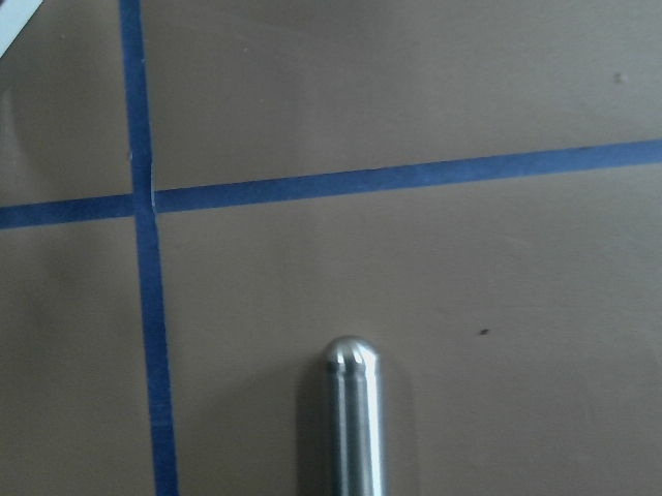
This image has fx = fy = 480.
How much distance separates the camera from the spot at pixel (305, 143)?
20.4 centimeters
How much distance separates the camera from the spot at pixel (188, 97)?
20.8 centimeters
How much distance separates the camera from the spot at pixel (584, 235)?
19.6 centimeters
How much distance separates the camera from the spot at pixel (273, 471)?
19.5 centimeters
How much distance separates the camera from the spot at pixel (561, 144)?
19.9 centimeters
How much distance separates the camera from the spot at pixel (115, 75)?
21.0 centimeters
